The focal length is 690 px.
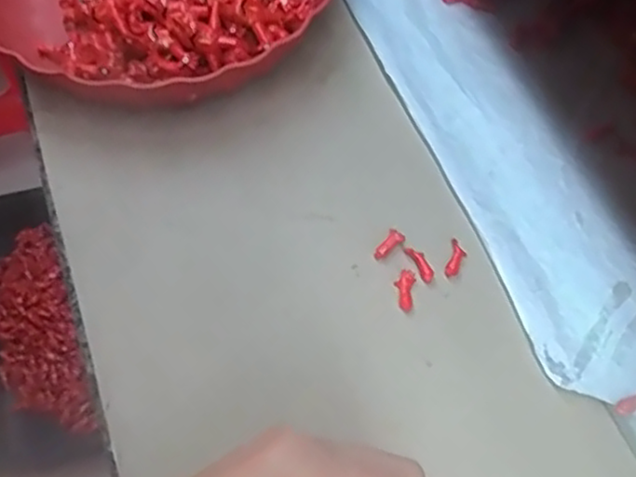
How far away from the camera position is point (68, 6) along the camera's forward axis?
459 millimetres

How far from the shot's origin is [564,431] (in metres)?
0.352

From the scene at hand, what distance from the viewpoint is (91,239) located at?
1.297 ft

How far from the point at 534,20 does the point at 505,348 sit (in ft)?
0.748

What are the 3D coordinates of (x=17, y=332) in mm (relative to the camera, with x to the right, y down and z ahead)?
(-464, 145, 1073)

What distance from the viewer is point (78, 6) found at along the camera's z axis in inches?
18.07

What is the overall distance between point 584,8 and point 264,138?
0.757ft

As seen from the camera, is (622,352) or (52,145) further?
(52,145)

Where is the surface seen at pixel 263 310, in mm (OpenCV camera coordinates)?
(-30, 40, 384)

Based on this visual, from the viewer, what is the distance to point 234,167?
0.416 meters

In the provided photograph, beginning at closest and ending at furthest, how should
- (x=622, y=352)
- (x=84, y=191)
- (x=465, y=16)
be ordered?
(x=622, y=352), (x=84, y=191), (x=465, y=16)

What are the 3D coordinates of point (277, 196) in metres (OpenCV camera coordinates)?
(-0.024, -0.025, 0.409)

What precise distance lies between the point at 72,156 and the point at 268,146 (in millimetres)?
118

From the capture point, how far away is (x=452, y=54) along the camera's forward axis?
450 mm

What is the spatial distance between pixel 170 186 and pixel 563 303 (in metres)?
0.231

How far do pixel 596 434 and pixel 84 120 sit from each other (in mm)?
340

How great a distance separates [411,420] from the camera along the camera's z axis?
0.353 m

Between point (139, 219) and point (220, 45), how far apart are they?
0.379 ft

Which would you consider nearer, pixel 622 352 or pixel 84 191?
pixel 622 352

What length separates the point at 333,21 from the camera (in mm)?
474

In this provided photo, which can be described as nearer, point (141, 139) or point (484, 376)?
point (484, 376)

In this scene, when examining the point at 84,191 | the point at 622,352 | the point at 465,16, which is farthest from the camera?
the point at 465,16

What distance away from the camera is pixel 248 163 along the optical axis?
16.50 inches
